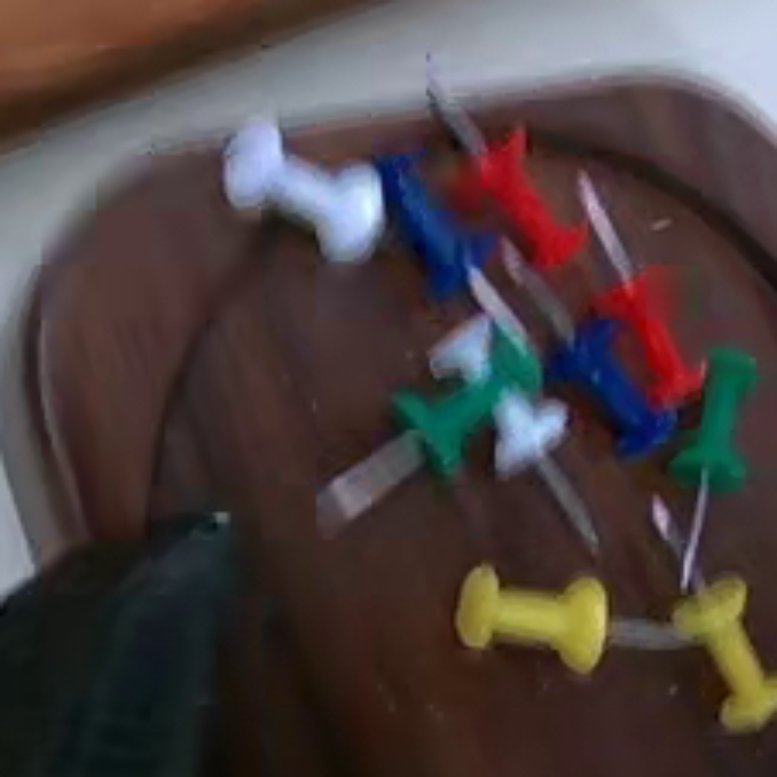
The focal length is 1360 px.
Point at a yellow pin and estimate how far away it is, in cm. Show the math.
Pixel: (568, 620)
Edges: (455, 612), (606, 627)
Size in pixels = √((606 − 455)² + (627 − 612)²) = 152 px
True size ≈ 1.5 cm
Depth = focal length × true size ÷ size in pixels = 1360 × 1.5 ÷ 152 = 13.4 cm
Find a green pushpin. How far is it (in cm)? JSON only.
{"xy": [438, 428], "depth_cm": 12.2}
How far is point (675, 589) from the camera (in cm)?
13.5
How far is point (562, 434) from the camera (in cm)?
13.1
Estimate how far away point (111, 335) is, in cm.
10.8
